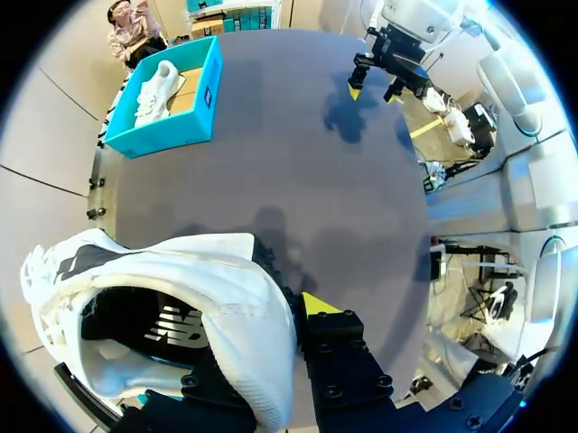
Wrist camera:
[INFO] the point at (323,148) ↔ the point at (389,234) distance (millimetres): 299
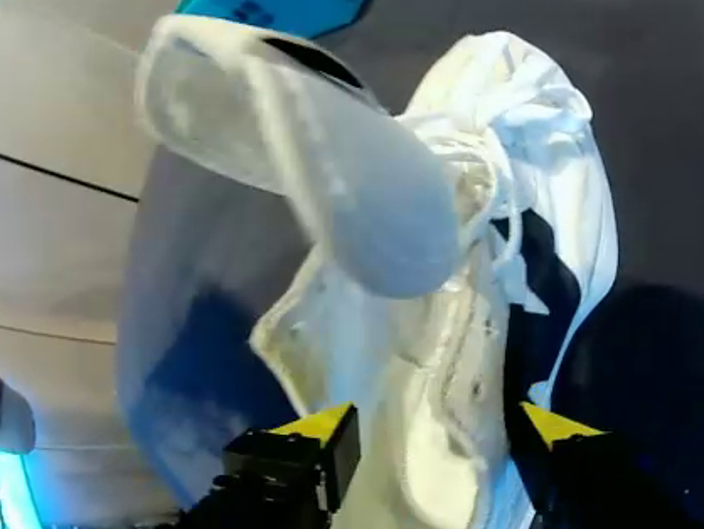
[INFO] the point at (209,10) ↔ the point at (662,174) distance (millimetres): 464
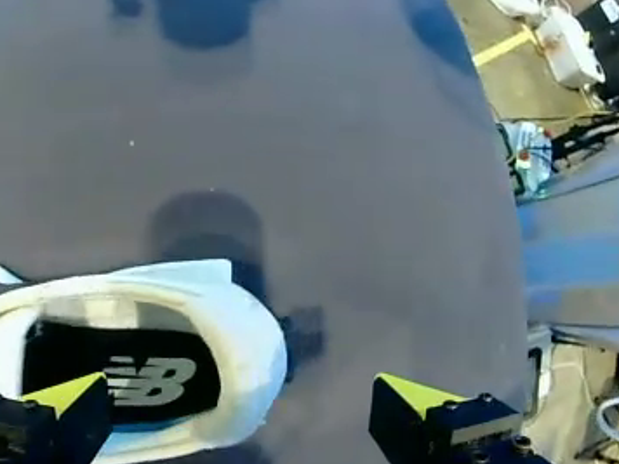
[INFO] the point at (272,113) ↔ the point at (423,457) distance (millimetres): 219
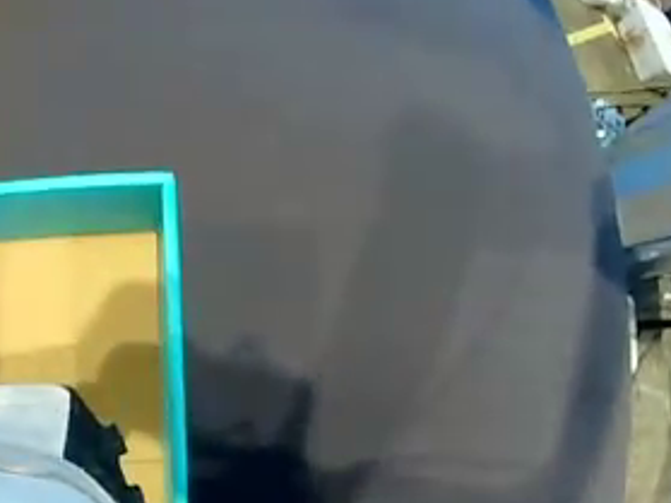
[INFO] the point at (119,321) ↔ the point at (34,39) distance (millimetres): 329
